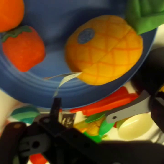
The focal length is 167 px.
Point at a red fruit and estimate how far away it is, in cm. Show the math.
Pixel: (24, 49)
Opposite edges: (12, 30), (35, 65)
Size in pixels = √((35 − 12)² + (65 − 30)²) = 42 px
Physical size ≈ 5.0 cm
Distance from the camera = focal length × physical size / size in pixels = 167 × 5.0 / 42 = 19.9 cm
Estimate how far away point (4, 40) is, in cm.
20.3
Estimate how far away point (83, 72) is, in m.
0.195
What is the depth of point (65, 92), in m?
0.285
